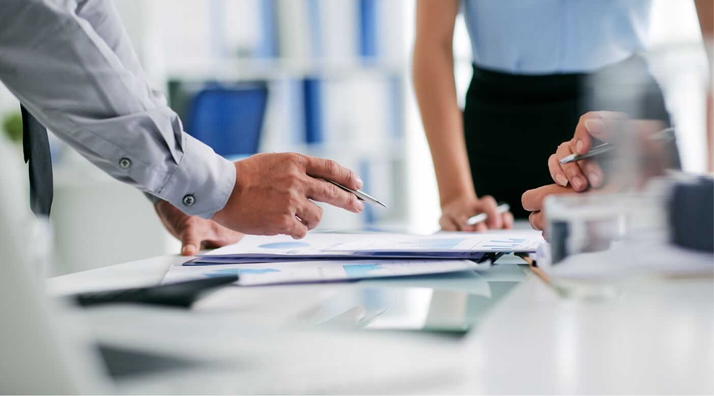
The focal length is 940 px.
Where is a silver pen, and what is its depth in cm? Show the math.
Position in the image: (360, 194)
Opposite edges: (322, 179), (388, 207)
Span in pixels = √((388 − 322)² + (207 − 179)²) = 72 px
Physical span ≈ 8.8 cm
Depth = focal length × physical span / span in pixels = 940 × 8.8 / 72 = 114.9 cm
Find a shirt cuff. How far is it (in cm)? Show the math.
Position in the image: (199, 180)
Opposite edges: (192, 215), (207, 146)
Span in pixels = √((207 − 192)² + (215 − 146)²) = 71 px
Physical span ≈ 8.6 cm
Depth = focal length × physical span / span in pixels = 940 × 8.6 / 71 = 113.9 cm
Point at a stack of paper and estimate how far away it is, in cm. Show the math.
Position in the image: (352, 256)
Opposite edges: (167, 274), (541, 242)
Span in pixels = √((541 − 167)² + (274 − 242)²) = 375 px
Physical span ≈ 43.9 cm
Depth = focal length × physical span / span in pixels = 940 × 43.9 / 375 = 110.0 cm
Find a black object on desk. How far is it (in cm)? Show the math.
Position in the image: (155, 293)
Opposite edges: (76, 300), (237, 279)
Span in pixels = √((237 − 76)² + (300 − 279)²) = 162 px
Physical span ≈ 16.3 cm
Depth = focal length × physical span / span in pixels = 940 × 16.3 / 162 = 94.6 cm
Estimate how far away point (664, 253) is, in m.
0.932
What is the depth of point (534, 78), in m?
1.534
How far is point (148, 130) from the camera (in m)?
1.109
